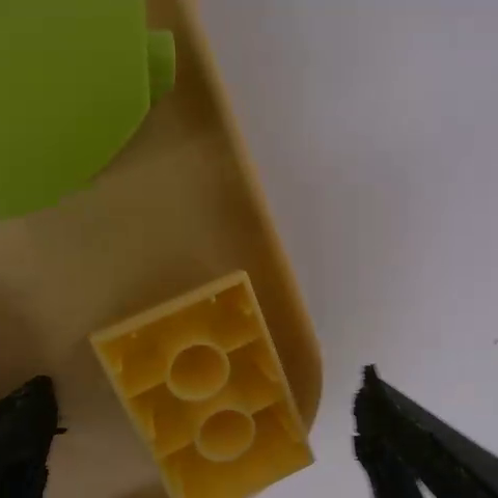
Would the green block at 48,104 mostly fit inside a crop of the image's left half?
Yes

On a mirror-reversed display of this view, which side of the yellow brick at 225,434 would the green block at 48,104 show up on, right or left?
Right

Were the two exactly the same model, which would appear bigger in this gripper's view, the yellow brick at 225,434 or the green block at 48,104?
The green block

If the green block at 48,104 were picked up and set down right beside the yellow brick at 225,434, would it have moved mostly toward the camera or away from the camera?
Away from the camera

